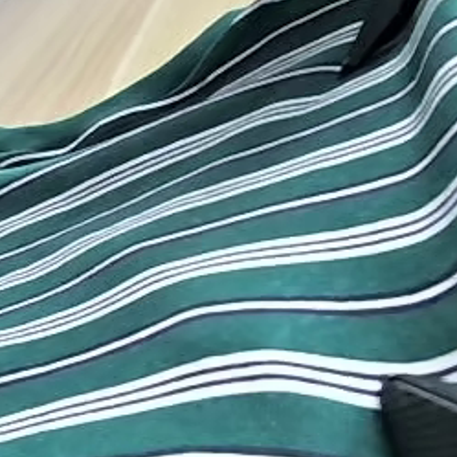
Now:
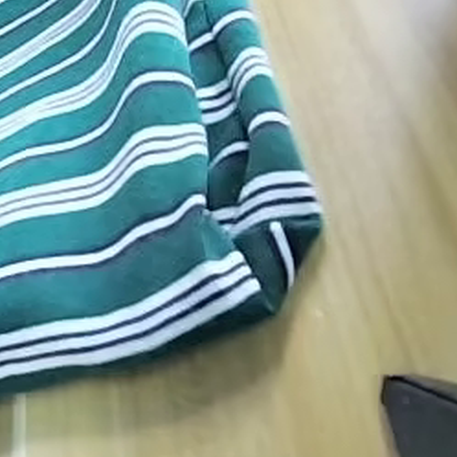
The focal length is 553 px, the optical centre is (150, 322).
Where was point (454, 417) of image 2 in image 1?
on the gripper
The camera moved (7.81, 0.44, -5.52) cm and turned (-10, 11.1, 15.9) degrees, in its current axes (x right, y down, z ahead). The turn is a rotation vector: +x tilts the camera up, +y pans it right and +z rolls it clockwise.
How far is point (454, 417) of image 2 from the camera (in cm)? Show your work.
Same point in image 1: it moves with the camera, so can't triangulate
Estimated depth ≈ 7.5 cm
